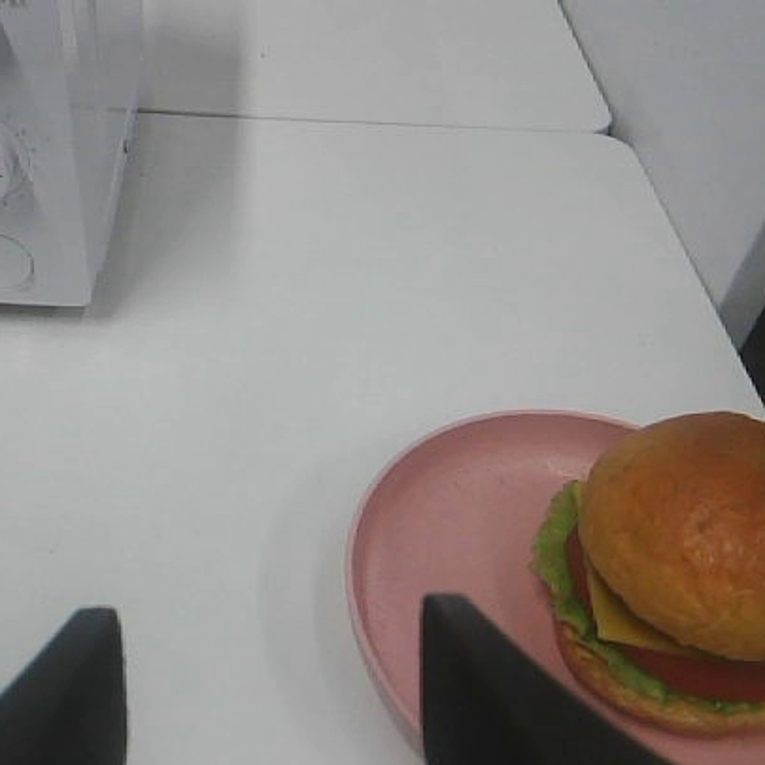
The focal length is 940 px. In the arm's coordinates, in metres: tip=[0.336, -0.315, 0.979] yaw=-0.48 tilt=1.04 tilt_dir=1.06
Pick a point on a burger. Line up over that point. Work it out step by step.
Burger: at (703, 558)
Where the gripper would land: below the image
Error right in the image ~ 0.162 m
Error up in the image ~ 0.111 m
Image right, in the arm's axes = (cos(yaw), sin(yaw)) = (cos(-0.48), sin(-0.48)) = (0.887, -0.462)
Image up, in the arm's axes = (-sin(yaw), cos(yaw)) = (0.462, 0.887)
Move = error right * image right + error up * image up = 0.162 * (0.887, -0.462) + 0.111 * (0.462, 0.887) = (0.195, 0.024) m
Target = tip + move = (0.336, -0.315) + (0.195, 0.024) = (0.531, -0.291) m
Distance to move = sqrt(0.195**2 + 0.024**2) = 0.196 m
Lined up before moving (within 0.02 m)? 0.196 >= 0.02, so no
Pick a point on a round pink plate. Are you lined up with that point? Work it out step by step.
Round pink plate: at (450, 550)
Where the gripper would land: below the image
Error right in the image ~ 0.104 m
Error up in the image ~ 0.166 m
Image right, in the arm's axes = (cos(yaw), sin(yaw)) = (cos(-0.48), sin(-0.48)) = (0.887, -0.462)
Image up, in the arm's axes = (-sin(yaw), cos(yaw)) = (0.462, 0.887)
Move = error right * image right + error up * image up = 0.104 * (0.887, -0.462) + 0.166 * (0.462, 0.887) = (0.169, 0.099) m
Target = tip + move = (0.336, -0.315) + (0.169, 0.099) = (0.505, -0.216) m
Distance to move = sqrt(0.169**2 + 0.099**2) = 0.196 m
Lined up (within 0.02 m)? 0.196 >= 0.02, so no
